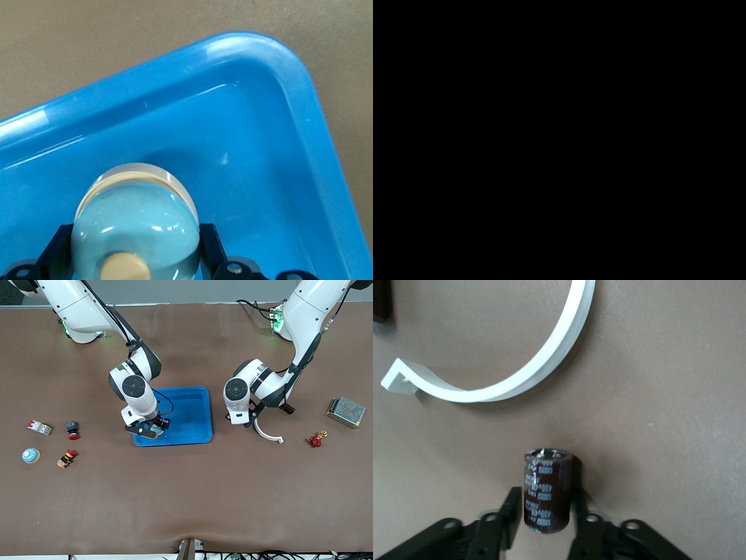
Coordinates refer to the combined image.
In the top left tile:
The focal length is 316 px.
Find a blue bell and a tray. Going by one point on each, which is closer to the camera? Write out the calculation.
Blue bell: at (135, 242), depth ≈ 12.2 cm
Tray: at (278, 138), depth ≈ 16.9 cm
Depths: 12.2 < 16.9
Answer: blue bell
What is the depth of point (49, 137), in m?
0.16
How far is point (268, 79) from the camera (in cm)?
15.2
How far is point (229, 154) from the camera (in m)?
0.18
